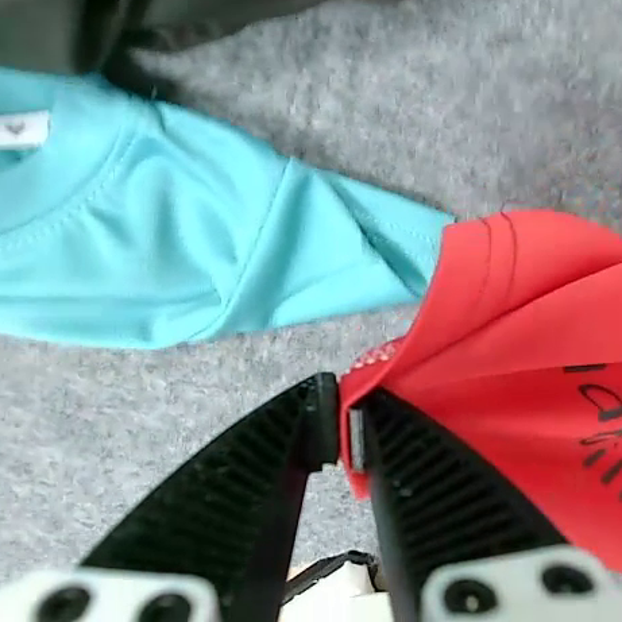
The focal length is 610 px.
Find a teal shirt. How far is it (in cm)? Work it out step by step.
Position in the image: (153, 227)
Opposite edges: (178, 342), (203, 116)
Size in the image = sqrt((203 - 178)^2 + (342 - 116)^2) = 227 px
True size ≈ 7.6 cm
Distance = focal length * true size / size in the image = 610 * 7.6 / 227 = 20.4 cm
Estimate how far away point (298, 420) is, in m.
0.114
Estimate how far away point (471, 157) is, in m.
0.205
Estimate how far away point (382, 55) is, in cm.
19.2
